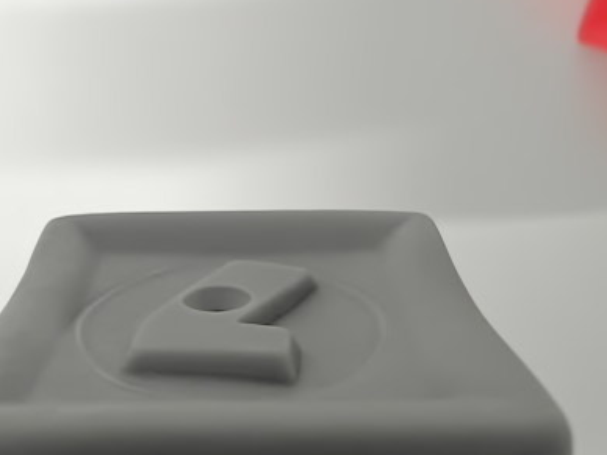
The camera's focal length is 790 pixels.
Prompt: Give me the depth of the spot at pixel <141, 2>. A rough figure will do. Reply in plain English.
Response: 8 inches.

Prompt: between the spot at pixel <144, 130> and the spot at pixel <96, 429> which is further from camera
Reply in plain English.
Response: I think the spot at pixel <144, 130>.

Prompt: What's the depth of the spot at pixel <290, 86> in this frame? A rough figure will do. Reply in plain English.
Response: It's roughly 9 inches from the lens.

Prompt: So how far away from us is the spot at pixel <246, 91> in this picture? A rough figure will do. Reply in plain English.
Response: Looks like 8 inches.

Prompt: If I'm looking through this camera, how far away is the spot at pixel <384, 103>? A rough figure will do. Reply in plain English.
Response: I'd say 9 inches.

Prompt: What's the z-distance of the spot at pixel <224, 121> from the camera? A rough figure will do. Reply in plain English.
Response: Looks like 9 inches.

